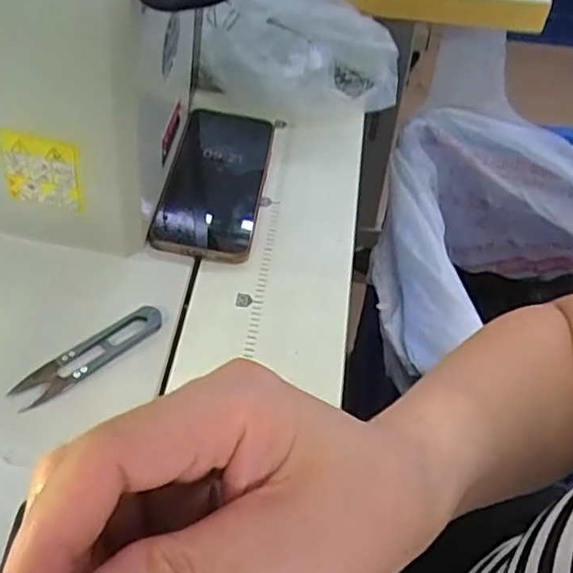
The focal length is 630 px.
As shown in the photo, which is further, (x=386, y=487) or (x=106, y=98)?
(x=106, y=98)

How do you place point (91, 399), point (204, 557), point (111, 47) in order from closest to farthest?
point (204, 557), point (111, 47), point (91, 399)

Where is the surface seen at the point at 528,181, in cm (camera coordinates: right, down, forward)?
(33.5, -14.6, 86.7)

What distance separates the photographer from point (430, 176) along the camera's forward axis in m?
0.829

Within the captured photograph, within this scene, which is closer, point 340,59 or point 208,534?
point 208,534

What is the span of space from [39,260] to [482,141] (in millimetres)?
633

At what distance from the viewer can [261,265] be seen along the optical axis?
467mm

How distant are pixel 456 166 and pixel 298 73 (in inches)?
16.24

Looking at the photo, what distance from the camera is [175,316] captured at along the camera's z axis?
432 millimetres

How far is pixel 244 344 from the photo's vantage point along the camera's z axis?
43.2cm

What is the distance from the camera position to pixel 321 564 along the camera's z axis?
0.551 ft

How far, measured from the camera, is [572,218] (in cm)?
86.5

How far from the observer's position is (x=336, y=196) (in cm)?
52.2

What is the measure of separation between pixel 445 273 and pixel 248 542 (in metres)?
0.519

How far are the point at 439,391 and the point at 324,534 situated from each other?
0.102 m

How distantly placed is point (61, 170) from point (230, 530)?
0.957 feet

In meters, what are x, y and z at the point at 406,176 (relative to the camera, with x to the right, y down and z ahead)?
(0.148, -0.137, 0.773)

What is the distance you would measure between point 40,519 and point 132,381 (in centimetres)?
25.9

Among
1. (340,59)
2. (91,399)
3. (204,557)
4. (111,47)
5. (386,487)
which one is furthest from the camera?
(340,59)

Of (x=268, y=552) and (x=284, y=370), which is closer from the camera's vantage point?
(x=268, y=552)

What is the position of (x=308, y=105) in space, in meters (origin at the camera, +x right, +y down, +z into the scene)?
(0.020, -0.160, 0.552)

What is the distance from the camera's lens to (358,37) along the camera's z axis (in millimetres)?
546

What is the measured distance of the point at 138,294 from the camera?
0.439 metres
